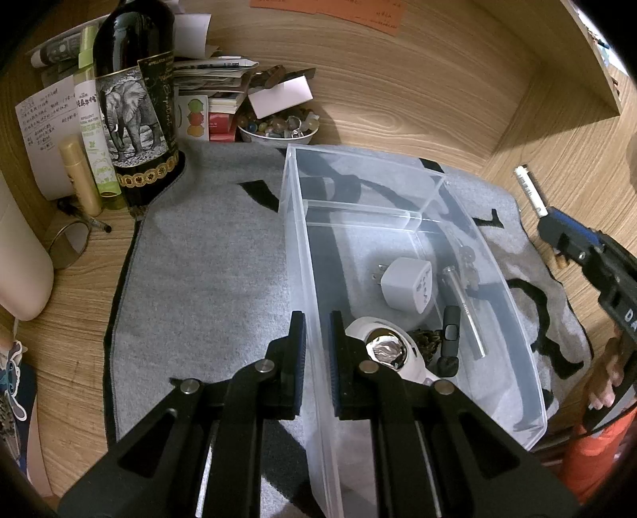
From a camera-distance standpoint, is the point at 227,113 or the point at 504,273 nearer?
the point at 227,113

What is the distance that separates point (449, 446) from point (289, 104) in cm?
31.9

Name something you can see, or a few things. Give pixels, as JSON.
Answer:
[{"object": "clear bin", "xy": [398, 207]}]

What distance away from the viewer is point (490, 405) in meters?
0.15

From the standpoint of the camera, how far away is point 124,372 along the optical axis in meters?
0.12

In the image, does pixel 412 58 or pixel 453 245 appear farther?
pixel 412 58

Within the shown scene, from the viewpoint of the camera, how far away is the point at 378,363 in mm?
78

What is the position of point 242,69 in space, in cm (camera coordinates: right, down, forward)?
(-7.6, -18.6, 18.1)

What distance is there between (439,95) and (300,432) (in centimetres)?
49.0

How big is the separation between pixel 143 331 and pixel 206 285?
0.06m

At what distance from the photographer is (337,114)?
1.115ft

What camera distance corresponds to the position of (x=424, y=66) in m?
0.27

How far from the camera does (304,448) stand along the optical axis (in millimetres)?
124

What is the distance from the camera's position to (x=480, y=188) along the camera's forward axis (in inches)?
14.67

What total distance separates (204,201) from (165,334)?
13.6 cm

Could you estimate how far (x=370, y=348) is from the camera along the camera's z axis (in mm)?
138

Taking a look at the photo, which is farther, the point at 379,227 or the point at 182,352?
the point at 379,227

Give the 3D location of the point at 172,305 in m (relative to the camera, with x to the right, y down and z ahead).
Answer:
(-0.112, 0.036, 0.160)
